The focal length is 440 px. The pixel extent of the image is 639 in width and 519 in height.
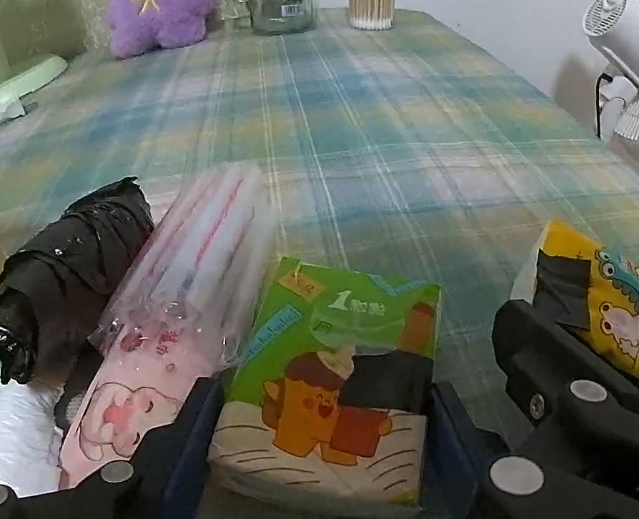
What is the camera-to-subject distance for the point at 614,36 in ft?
1.415

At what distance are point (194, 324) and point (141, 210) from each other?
53 millimetres

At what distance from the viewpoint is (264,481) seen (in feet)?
0.306

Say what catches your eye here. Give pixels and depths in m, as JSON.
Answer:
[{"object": "pink pack", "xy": [123, 412], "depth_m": 0.116}, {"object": "black folded umbrella", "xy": [66, 276], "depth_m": 0.109}, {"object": "white pack", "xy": [8, 433], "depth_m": 0.101}, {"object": "plaid tablecloth", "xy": [387, 133], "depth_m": 0.256}, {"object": "green tissue pack", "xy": [337, 376], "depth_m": 0.107}]

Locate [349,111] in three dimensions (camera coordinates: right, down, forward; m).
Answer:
(0.020, -0.099, 0.282)

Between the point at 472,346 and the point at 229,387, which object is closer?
the point at 229,387

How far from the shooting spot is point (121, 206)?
0.144 m

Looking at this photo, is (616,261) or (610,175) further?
(610,175)

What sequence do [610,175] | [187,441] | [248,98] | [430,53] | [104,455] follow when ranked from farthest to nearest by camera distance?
[430,53]
[248,98]
[610,175]
[104,455]
[187,441]

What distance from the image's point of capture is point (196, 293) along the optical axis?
13.1 centimetres

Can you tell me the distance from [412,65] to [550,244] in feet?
0.942

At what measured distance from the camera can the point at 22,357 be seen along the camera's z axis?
94 millimetres

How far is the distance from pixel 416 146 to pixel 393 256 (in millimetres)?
97

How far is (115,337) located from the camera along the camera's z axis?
13.2 cm

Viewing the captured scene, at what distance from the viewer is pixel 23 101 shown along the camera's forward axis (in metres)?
0.397

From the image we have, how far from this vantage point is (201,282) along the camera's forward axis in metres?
0.134

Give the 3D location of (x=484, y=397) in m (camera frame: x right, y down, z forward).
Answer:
(0.052, 0.043, 0.127)

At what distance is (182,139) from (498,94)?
0.237 meters
